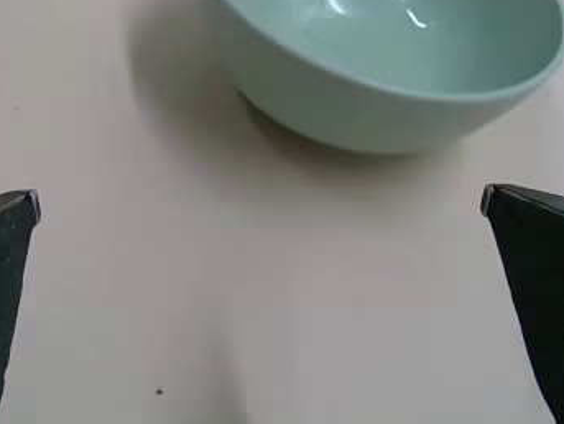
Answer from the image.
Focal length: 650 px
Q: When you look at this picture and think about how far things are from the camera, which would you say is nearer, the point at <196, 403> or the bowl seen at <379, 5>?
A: point at <196, 403>
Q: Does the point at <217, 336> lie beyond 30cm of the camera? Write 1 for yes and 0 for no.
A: 0
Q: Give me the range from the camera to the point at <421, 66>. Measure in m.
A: 0.261
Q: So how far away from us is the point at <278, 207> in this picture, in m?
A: 0.217
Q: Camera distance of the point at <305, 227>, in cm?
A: 21.4
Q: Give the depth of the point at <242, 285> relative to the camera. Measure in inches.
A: 7.8
